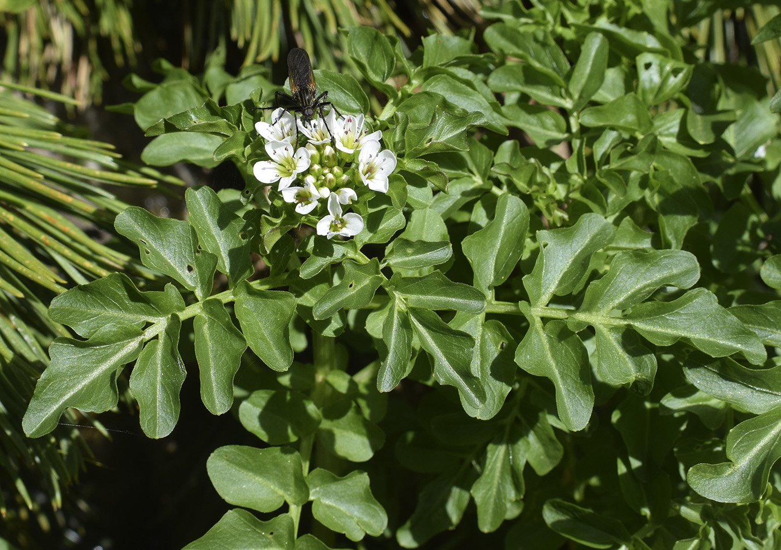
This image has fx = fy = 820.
Determine the physical width of the lobed green leaf near <346, 504>. Report lengths in inches.
0.5

Tell me how wide the green leaf near <696, 325> is. Report lengths in inches.
0.4

Compared to 2 in, is the flower cluster wider?
No.

The green leaf near <696, 325> — depth in inches?
5.2

What is the depth value of the lobed green leaf near <346, 504> in inches?
5.8

Please, the length of the black fly on flower near <303, 93> in inches?
0.7

Calculate the distance from the flower cluster near <324, 165> to the white flower near <281, 164>. Report lengths in inches.
0.3

Could you figure out which of the green stem near <318, 399> and the flower cluster is farther away?
green stem

